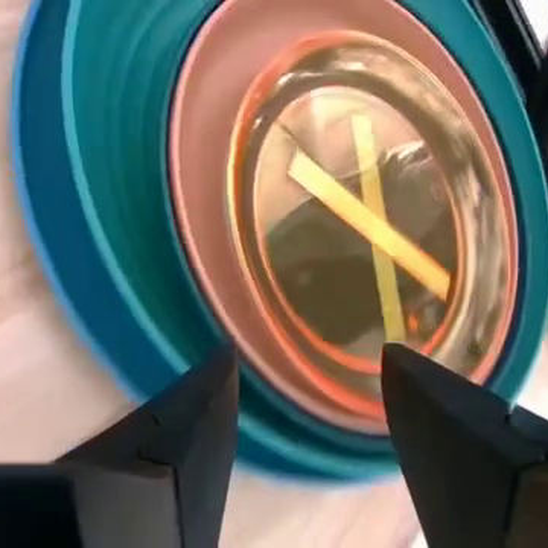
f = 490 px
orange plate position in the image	373,229
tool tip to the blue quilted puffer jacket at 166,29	not in frame
